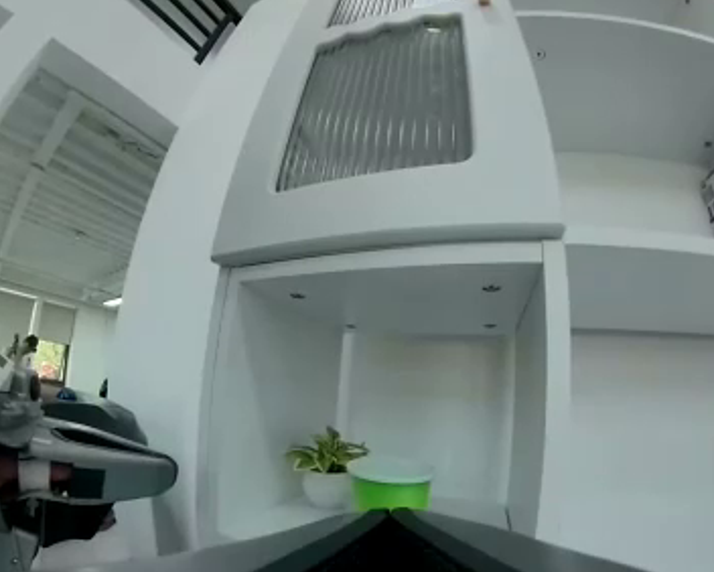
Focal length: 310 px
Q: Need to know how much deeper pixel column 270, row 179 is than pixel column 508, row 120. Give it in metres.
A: Behind pixel column 508, row 120, at a greater camera distance, sits pixel column 270, row 179, by 0.074 metres.
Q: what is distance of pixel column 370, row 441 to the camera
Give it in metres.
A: Seen from the camera, pixel column 370, row 441 lies at a depth of 0.474 metres.
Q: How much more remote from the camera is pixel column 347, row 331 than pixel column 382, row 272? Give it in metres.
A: Along the optical axis, pixel column 347, row 331 is offset behind pixel column 382, row 272 by 0.205 metres.
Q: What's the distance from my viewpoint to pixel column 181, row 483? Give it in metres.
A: Pixel column 181, row 483 appears at a camera distance of 0.636 metres.
